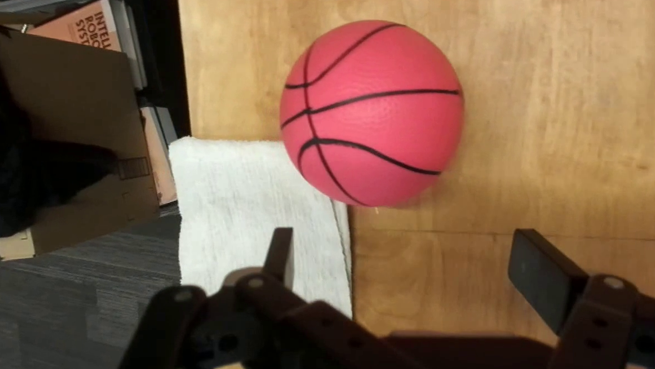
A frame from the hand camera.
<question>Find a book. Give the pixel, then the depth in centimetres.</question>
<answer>(95, 28), 81.3 cm</answer>
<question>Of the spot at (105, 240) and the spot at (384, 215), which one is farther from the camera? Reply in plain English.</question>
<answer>Between the spot at (105, 240) and the spot at (384, 215), the one that lies farther from the camera is the spot at (105, 240).</answer>
